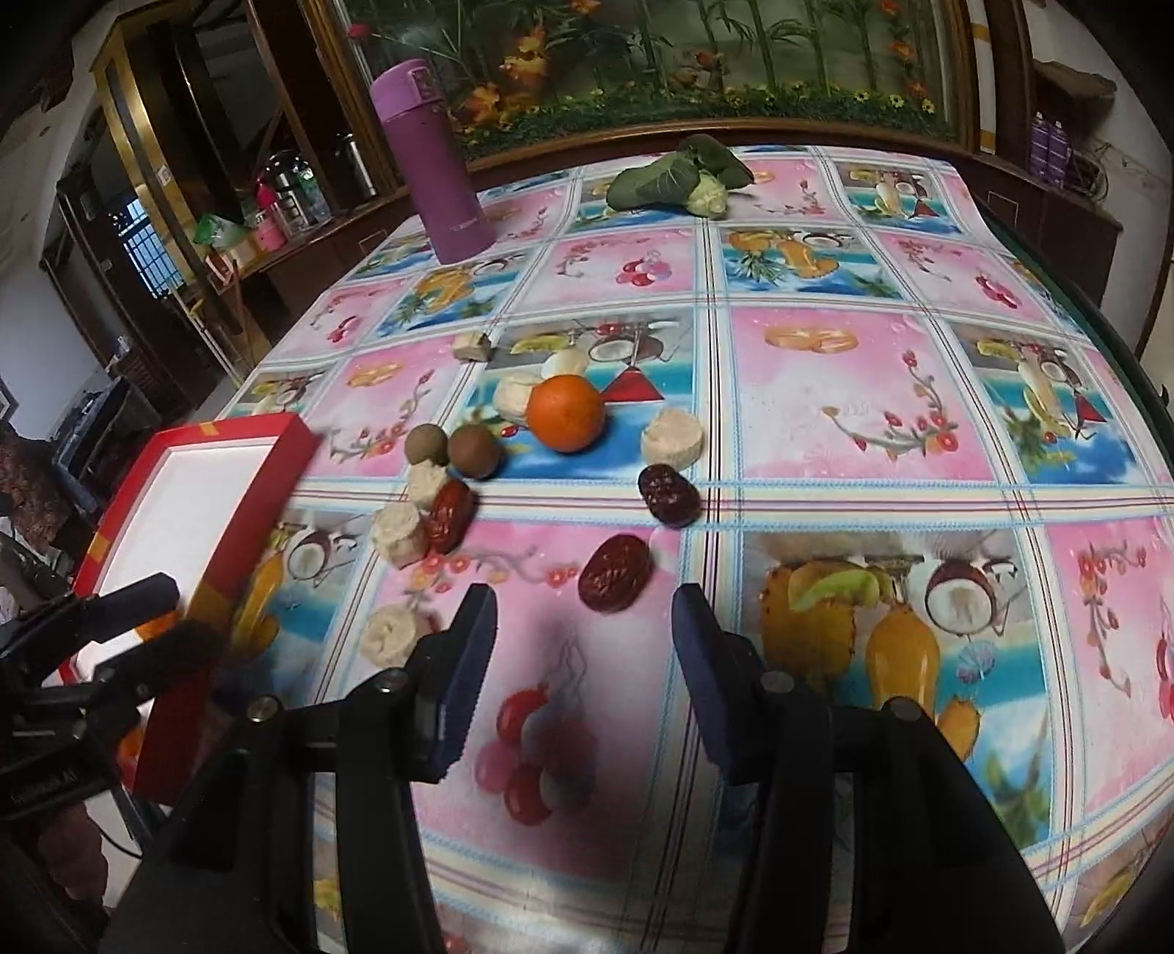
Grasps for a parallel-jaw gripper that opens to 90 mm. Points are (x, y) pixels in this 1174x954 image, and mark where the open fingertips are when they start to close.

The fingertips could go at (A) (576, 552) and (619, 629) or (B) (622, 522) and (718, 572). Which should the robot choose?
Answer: A

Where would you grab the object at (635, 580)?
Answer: [[572, 553], [666, 608]]

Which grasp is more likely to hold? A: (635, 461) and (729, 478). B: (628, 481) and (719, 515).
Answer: B

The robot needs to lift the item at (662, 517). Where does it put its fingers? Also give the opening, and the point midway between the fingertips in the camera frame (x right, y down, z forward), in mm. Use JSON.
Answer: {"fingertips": [[630, 519], [703, 481]], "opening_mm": 32, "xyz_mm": [33, 6, 169]}

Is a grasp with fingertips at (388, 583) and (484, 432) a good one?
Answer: Yes

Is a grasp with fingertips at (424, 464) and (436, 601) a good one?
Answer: No

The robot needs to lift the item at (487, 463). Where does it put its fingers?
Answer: [[401, 496], [486, 507]]

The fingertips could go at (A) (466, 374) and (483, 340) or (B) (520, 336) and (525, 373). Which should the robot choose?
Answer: A

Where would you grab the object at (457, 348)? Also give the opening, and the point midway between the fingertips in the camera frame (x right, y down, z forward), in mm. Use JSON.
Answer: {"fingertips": [[445, 364], [504, 352]], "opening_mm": 41, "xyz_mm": [-66, -77, 266]}

